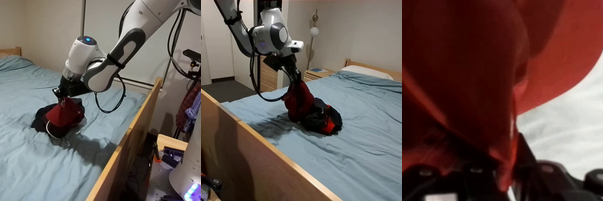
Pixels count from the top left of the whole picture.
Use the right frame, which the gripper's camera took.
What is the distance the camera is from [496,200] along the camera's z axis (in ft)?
0.329

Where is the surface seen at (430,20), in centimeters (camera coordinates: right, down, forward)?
(-2.9, -3.3, 13.7)

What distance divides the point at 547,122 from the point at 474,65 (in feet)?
1.346

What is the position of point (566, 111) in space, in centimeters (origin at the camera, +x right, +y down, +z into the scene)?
(9.2, 1.8, 52.2)

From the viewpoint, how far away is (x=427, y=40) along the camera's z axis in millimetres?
136

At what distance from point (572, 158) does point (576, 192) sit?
1.718ft

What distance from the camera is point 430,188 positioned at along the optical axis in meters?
0.110

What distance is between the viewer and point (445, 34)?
0.137 m

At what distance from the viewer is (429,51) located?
135 mm

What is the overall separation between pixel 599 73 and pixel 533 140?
15.4 centimetres

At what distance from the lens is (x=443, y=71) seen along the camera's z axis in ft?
0.444

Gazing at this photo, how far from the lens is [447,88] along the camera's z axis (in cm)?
13.5

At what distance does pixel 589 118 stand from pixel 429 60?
439mm

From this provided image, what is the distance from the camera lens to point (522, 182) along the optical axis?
13.9 cm

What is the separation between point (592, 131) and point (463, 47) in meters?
0.462

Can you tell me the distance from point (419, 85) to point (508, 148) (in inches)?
1.70

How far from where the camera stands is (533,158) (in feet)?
0.474

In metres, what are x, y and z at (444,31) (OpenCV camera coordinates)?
(-0.024, -0.028, 0.137)
